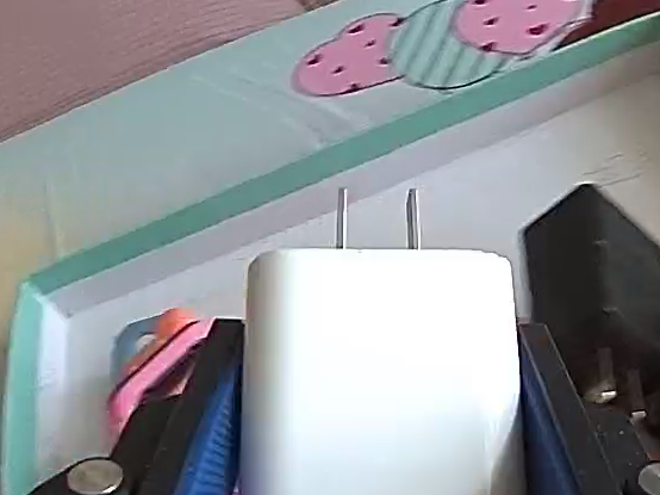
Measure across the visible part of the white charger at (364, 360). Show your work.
Real size ≈ 3.9 cm
Endpoints: (243, 365), (517, 354)
Size in the image = √((517 - 243)² + (365 - 354)²) = 274 px
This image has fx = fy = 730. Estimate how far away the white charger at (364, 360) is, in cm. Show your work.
Distance = focal length · real size / size in the image = 730 · 3.9 / 274 = 10.4 cm
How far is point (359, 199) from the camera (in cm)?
29.3
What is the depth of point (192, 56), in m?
0.463
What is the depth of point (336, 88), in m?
0.350
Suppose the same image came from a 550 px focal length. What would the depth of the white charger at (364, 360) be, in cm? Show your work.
Distance = focal length · real size / size in the image = 550 · 3.9 / 274 = 7.8 cm
